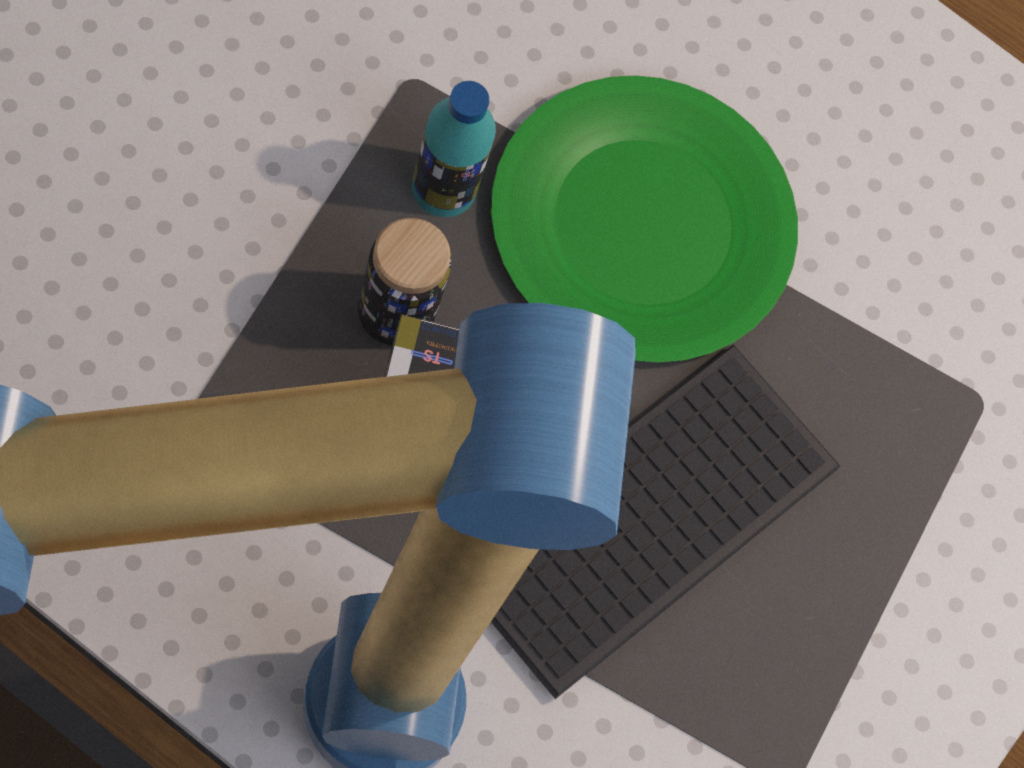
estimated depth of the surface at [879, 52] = 2.1 m
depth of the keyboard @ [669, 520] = 1.9 m
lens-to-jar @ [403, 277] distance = 1.8 m
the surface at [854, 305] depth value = 2.0 m
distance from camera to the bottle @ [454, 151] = 1.9 m
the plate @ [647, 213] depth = 2.0 m
